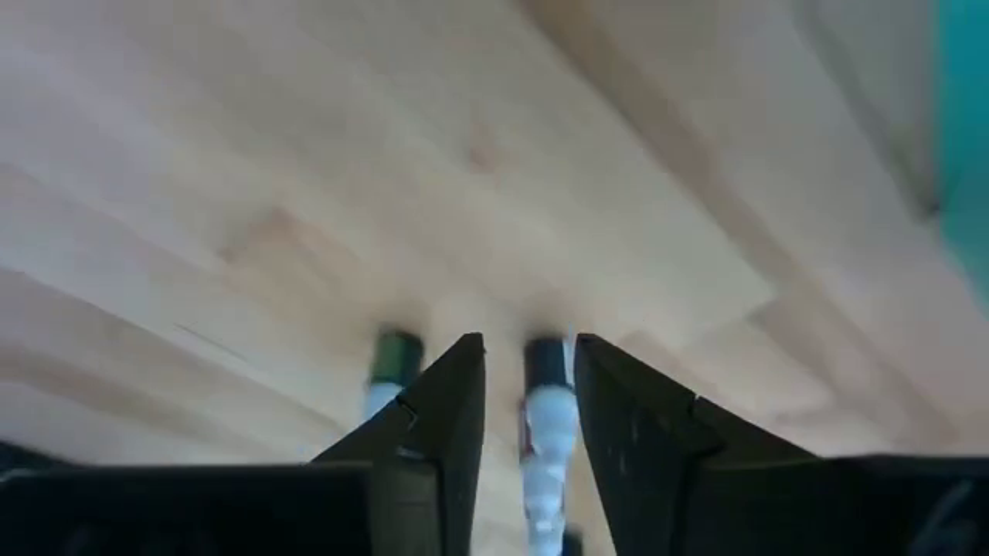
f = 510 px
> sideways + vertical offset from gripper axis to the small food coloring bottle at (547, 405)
Right by 7 mm, down by 43 mm
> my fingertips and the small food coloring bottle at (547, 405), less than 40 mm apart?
No
